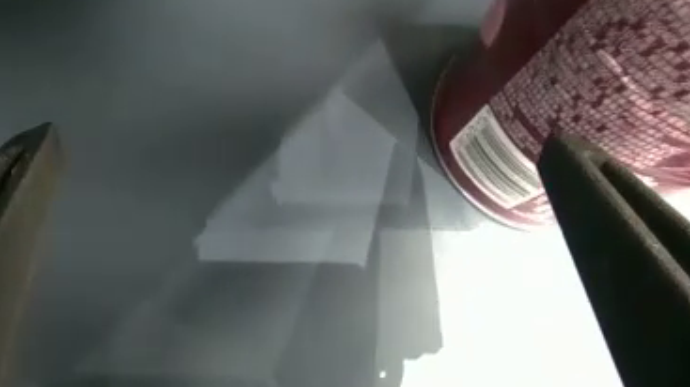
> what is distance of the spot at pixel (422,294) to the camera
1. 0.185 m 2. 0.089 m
1
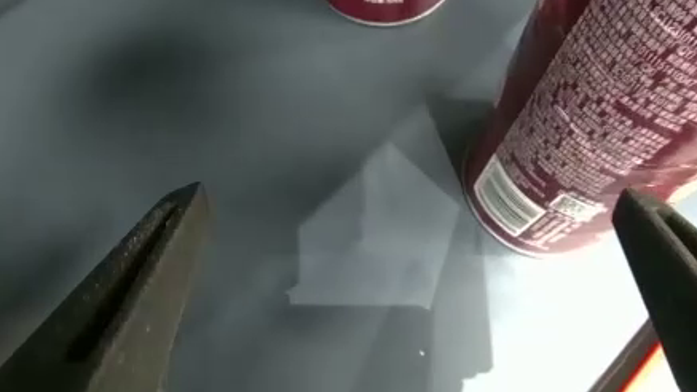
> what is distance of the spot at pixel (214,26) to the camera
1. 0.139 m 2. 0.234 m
2
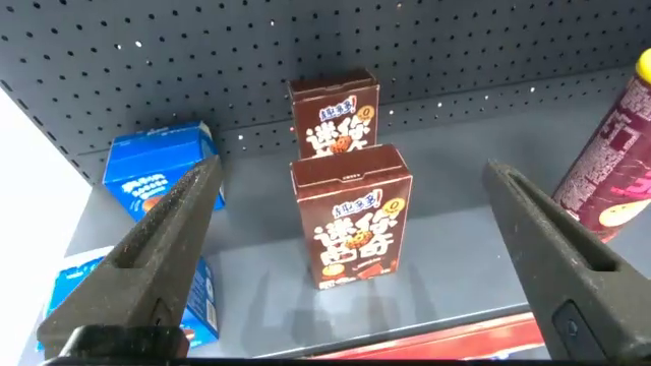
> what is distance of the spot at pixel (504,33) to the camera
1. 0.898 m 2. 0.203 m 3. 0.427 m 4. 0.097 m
3
